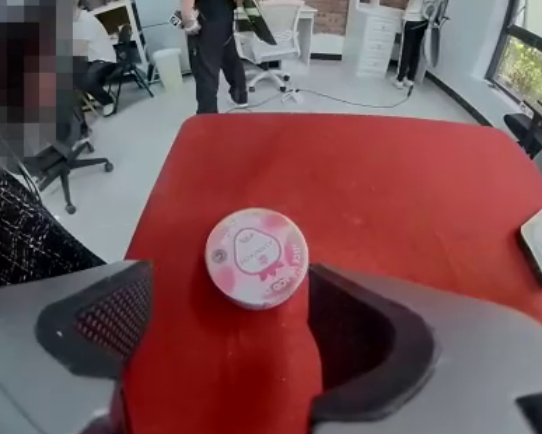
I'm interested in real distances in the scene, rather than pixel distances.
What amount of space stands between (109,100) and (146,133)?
77.4 cm

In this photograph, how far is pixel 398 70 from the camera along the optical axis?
201.9cm

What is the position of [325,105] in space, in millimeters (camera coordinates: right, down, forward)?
(536, -989, 1778)

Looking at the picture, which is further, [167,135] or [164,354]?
[167,135]

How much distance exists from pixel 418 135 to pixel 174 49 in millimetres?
2642

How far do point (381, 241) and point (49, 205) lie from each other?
1863 millimetres

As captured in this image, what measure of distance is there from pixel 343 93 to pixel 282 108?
0.784 meters

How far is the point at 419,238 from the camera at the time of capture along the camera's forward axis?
186 mm

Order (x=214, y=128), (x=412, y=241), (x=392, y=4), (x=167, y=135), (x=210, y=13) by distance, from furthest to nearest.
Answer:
(x=392, y=4), (x=167, y=135), (x=210, y=13), (x=214, y=128), (x=412, y=241)

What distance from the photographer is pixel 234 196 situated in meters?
0.199

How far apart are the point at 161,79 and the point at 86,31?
3.280 feet

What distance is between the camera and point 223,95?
183.3 centimetres

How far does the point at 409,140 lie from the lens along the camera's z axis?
10.37 inches

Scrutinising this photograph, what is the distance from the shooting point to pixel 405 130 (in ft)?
0.905

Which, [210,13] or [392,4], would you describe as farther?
[392,4]

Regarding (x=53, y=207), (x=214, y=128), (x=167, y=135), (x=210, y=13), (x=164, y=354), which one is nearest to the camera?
(x=164, y=354)

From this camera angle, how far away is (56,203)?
41.71 inches

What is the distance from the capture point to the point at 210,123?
261 millimetres

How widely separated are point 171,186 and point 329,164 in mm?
171

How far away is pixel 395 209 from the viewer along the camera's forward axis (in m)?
0.202

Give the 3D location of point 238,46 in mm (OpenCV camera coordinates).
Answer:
(-262, -1671, 1656)

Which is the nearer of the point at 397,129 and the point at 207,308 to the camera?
the point at 207,308

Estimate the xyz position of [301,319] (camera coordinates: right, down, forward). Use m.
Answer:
(0.022, 0.071, 0.148)
